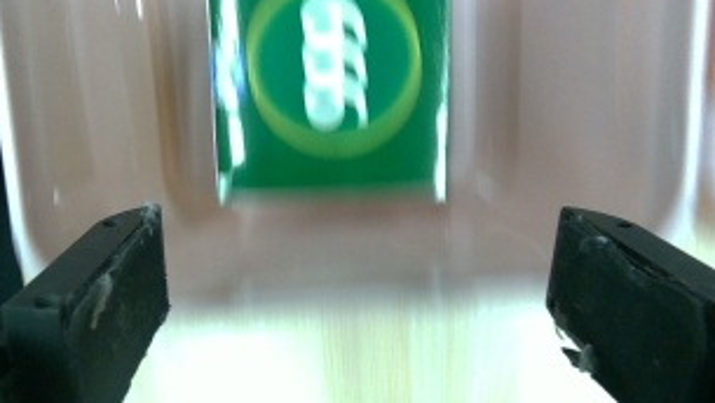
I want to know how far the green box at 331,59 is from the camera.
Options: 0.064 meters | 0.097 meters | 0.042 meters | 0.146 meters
0.146 meters
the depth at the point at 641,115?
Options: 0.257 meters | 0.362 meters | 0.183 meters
0.257 meters
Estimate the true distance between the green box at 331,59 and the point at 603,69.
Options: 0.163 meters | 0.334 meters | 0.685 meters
0.163 meters
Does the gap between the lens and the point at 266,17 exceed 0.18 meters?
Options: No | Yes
No
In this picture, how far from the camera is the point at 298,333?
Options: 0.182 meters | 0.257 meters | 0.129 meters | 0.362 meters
0.257 meters
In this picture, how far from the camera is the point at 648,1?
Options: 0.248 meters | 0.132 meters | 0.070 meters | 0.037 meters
0.248 meters
